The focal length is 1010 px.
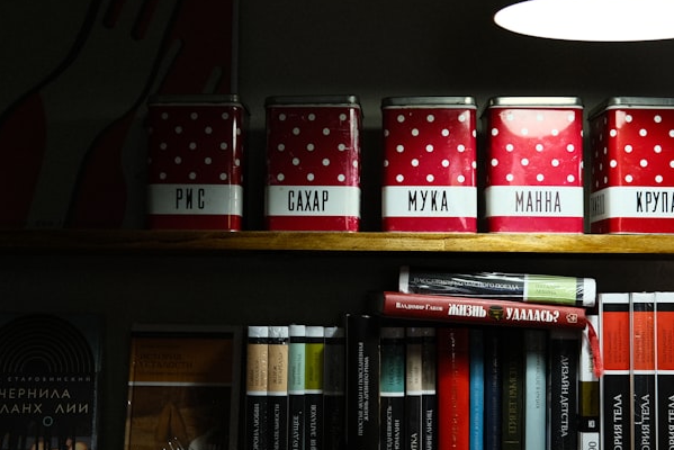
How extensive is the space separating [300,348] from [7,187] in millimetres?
602

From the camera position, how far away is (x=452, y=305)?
153 centimetres

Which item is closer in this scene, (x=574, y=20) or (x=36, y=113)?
(x=574, y=20)

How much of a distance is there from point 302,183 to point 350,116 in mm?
129

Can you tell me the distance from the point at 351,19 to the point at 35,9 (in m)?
0.56

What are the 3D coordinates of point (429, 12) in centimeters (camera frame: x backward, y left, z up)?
(-182, -17, 38)

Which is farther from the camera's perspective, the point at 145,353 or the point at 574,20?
the point at 145,353

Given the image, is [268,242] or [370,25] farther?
[370,25]

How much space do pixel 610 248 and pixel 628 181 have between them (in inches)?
4.7

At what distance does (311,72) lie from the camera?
1.81 meters

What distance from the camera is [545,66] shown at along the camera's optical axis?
1.81m

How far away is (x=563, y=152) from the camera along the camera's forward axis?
1.56m

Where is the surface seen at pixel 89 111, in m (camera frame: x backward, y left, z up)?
(-1.78, 0.44, 0.20)

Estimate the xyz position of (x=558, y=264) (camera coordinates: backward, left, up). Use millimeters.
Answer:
(-1809, -397, -71)

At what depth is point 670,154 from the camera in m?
1.56

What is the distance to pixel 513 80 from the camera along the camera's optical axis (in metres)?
1.81

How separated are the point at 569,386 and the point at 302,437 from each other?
43cm

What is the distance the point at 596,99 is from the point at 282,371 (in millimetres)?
747

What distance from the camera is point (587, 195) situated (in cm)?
181

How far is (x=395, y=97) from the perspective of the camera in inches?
66.4

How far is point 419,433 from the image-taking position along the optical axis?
1588 mm
